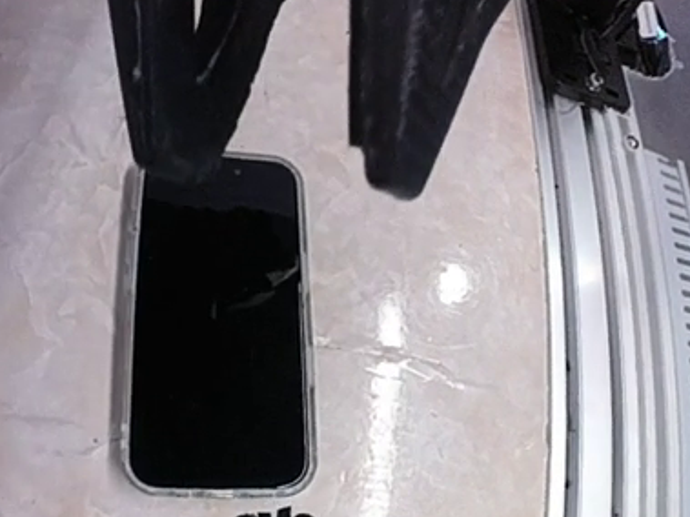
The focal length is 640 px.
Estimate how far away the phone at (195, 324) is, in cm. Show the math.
True span ~ 7.4 cm
Opposite edges: (131, 324), (308, 324)
Span in the image = 308 - 131 = 177 px
Distance = focal length * true span / span in the image = 640 * 7.4 / 177 = 26.8 cm
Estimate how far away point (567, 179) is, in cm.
34.7
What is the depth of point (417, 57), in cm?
7.2
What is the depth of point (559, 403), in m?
0.279
